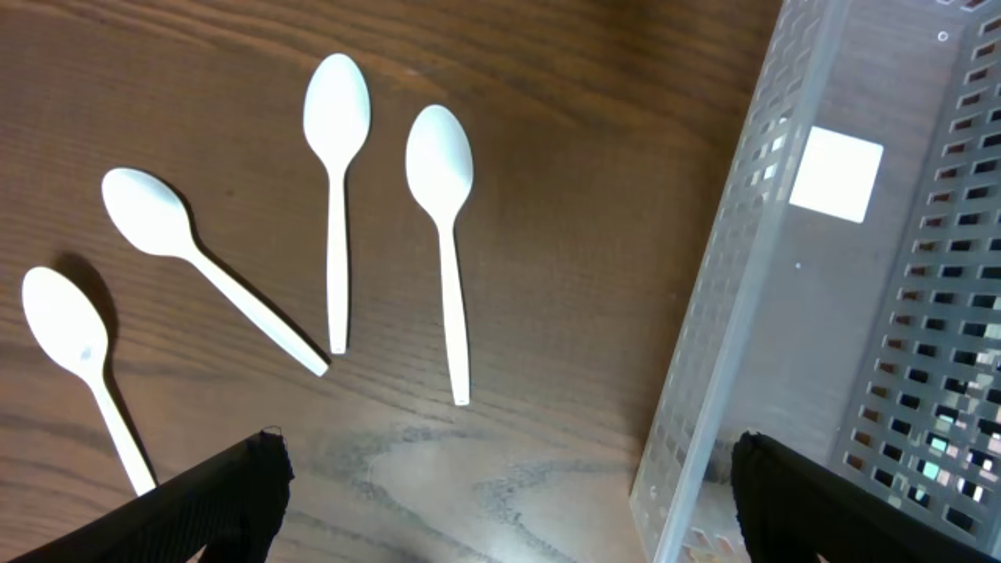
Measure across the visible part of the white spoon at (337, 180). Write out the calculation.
Real size ≈ 16.8 cm
Opposite edges: (337, 55), (337, 354)
Size in the image = 354 - 55 = 299 px
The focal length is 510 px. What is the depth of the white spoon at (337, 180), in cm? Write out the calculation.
Depth = focal length * real size / size in the image = 510 * 16.8 / 299 = 28.7 cm
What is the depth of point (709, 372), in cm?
22.2
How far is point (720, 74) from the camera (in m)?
0.28
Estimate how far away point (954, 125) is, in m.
0.28
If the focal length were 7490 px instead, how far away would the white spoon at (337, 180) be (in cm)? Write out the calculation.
Depth = focal length * real size / size in the image = 7490 * 16.8 / 299 = 420.8 cm
